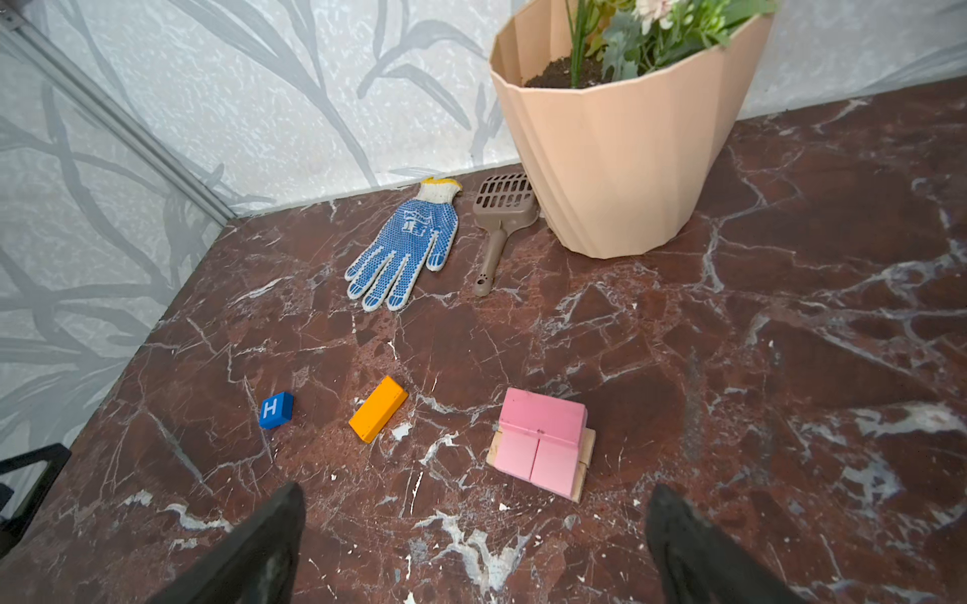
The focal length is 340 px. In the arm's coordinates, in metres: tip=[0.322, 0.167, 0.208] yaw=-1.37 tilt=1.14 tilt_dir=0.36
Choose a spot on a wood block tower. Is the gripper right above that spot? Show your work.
Wood block tower: pixel (542, 442)
Where the gripper would land: (563, 546)
Offset right in the picture ≈ -0.001 m
Offset up in the picture ≈ 0.060 m
Picture right, in the arm's axes = (cos(yaw), sin(yaw)) = (cos(-1.37), sin(-1.37)) = (0.199, -0.980)
Picture up, in the arm's axes = (-sin(yaw), cos(yaw)) = (0.980, 0.199)
Move = offset right * picture right + offset up * picture up = -0.001 * (0.199, -0.980) + 0.060 * (0.980, 0.199) = (0.059, 0.013) m
Target = tip + move = (0.322, 0.167) + (0.059, 0.013) = (0.381, 0.180) m
Distance to move = sqrt(0.059^2 + 0.013^2) = 0.060 m
Lined up (within 0.02 m)? 0.060 >= 0.02, so no
